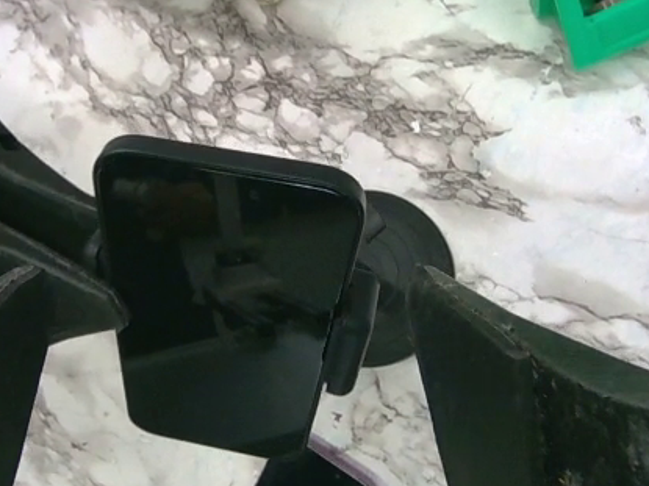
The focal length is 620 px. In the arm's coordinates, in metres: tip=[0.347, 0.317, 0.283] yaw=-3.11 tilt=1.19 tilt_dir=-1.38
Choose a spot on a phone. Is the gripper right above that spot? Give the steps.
Phone: at (230, 255)
Spot straight below the gripper: (263, 294)
Error right in the picture ≈ -0.005 m
Error up in the picture ≈ 0.010 m
Picture right, in the arm's axes = (cos(yaw), sin(yaw)) = (cos(-3.11), sin(-3.11)) = (-1.000, -0.032)
Picture up, in the arm's axes = (-sin(yaw), cos(yaw)) = (0.032, -1.000)
Move = error right × picture right + error up × picture up = -0.005 × (-1.000, -0.032) + 0.010 × (0.032, -1.000) = (0.005, -0.010) m
Goal = tip + move = (0.347, 0.317) + (0.005, -0.010) = (0.352, 0.307) m
Distance to move = √(0.005² + (-0.010)²) = 0.011 m
Lined up (within 0.02 m)? 0.011 < 0.02, so yes
